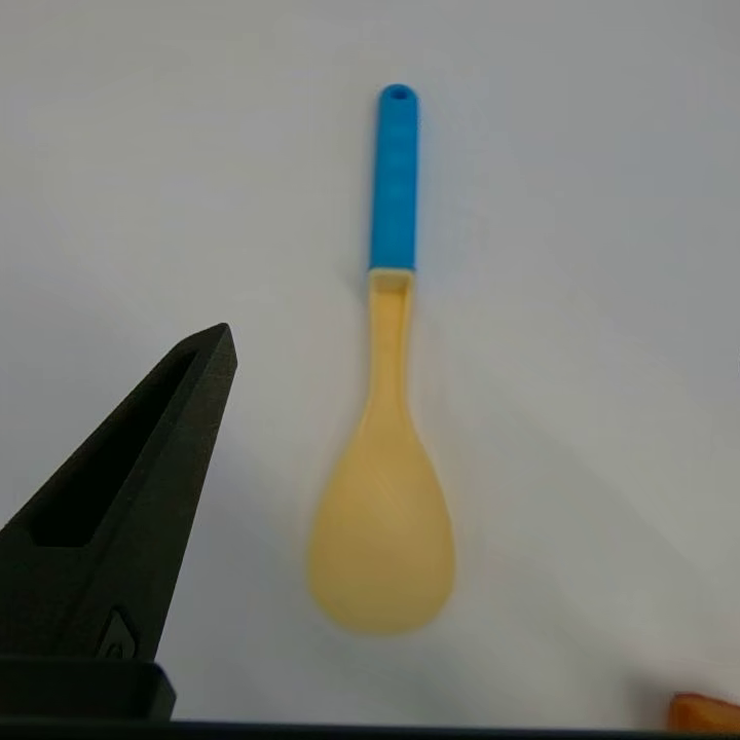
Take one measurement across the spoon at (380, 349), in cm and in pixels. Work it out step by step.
Actual size ≈ 21.9 cm
Endpoints: (380, 97), (380, 633)
Apparent size = 633 - 97 = 536 px
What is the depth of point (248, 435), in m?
0.249
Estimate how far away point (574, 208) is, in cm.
29.2
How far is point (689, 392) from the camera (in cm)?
26.7
